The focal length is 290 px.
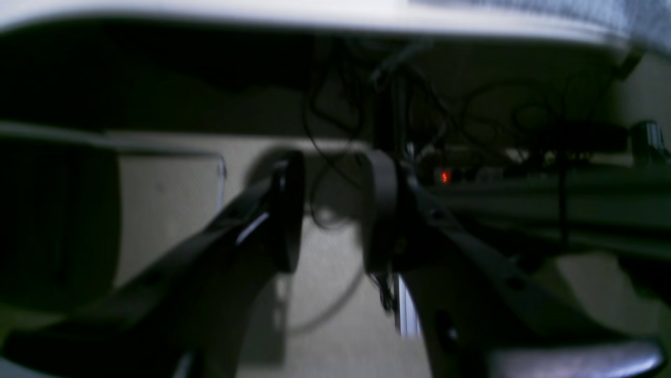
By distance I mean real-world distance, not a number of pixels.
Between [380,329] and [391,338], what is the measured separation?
2.5 centimetres

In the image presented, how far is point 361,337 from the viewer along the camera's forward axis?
0.502 meters

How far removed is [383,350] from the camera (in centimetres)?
50.2

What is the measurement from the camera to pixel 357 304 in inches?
19.84

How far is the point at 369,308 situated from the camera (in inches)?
19.82

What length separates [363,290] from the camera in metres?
0.504

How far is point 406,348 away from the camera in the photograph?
19.76 inches

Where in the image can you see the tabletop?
(209, 13)

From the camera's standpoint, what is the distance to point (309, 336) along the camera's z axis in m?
0.502

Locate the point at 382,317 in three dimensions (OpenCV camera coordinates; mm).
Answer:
(73, 221, 503)

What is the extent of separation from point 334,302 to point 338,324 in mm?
40

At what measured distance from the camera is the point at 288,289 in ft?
1.652

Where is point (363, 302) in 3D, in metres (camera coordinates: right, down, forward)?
(0.040, 0.195, 0.504)
